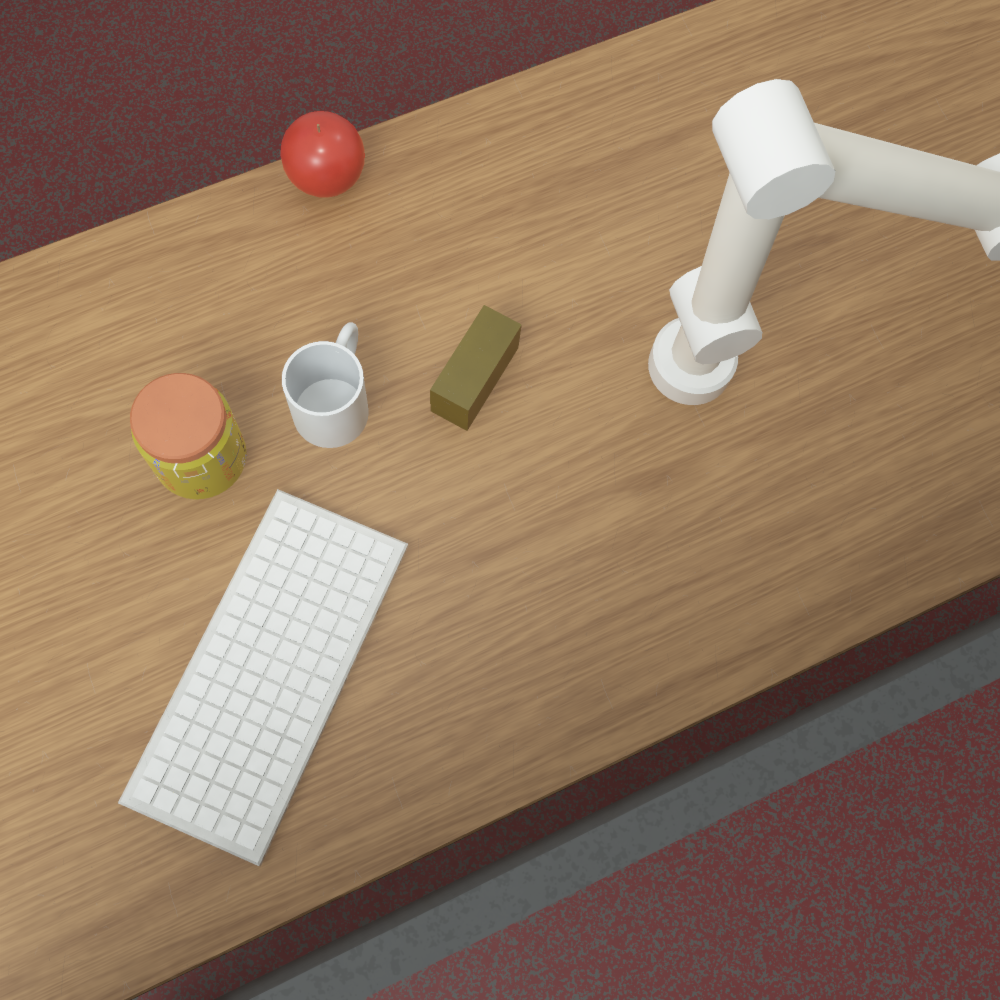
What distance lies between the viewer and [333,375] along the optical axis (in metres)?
1.104

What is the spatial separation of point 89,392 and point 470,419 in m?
0.359

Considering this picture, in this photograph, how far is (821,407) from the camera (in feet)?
3.715

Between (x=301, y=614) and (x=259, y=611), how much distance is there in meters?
0.037

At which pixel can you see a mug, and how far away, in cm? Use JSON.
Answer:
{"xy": [327, 390], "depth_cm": 110.9}

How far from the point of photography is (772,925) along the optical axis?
1.575 m

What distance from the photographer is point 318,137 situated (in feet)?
3.646

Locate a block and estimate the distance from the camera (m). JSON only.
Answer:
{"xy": [475, 367], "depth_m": 1.072}

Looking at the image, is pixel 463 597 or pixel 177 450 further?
pixel 463 597

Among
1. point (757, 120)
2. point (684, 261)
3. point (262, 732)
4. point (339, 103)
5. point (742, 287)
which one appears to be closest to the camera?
point (757, 120)

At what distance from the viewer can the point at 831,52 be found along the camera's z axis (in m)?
1.262

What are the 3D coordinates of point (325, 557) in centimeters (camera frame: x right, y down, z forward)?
(-15.6, 5.1, 104.5)

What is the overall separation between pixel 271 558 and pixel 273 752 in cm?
17.0

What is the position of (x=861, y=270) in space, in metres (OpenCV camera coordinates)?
(0.364, -0.231, 1.181)

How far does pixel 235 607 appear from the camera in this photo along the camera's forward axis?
102.8cm

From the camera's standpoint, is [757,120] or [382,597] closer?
[757,120]

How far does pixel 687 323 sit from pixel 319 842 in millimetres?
543

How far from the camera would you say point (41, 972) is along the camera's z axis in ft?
3.103

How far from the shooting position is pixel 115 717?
3.315 feet
